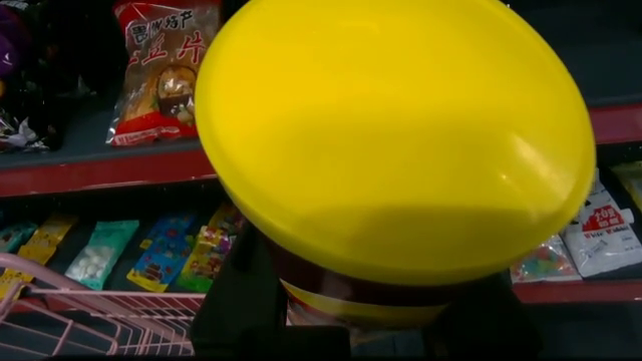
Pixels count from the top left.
How far back from the lens is the surface at (x=537, y=269) (centimetres)? Format: JSON

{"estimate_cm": 64.3}

How far back from the lens is the surface at (x=129, y=101) (centimetres)? Format: JSON

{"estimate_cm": 46.2}

How far back from the lens is the surface at (x=566, y=287) (centimetres)? Format: JSON

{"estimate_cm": 63.0}

